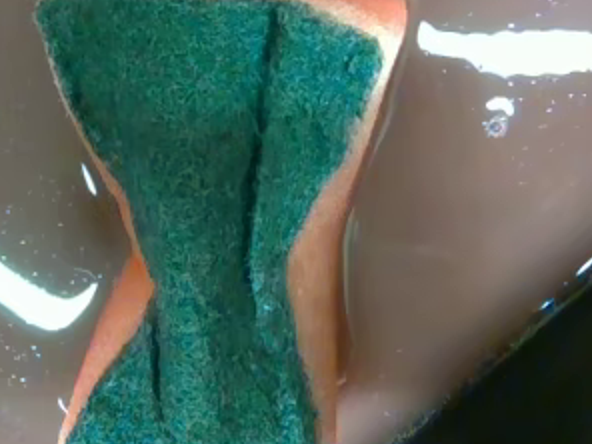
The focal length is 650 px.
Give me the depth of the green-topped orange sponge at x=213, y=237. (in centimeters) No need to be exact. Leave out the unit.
10
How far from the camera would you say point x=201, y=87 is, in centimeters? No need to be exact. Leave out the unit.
9
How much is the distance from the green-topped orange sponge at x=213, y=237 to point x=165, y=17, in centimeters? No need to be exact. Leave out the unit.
3
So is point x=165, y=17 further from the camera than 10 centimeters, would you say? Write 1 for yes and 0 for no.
0
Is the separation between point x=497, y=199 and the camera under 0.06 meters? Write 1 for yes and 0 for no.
0
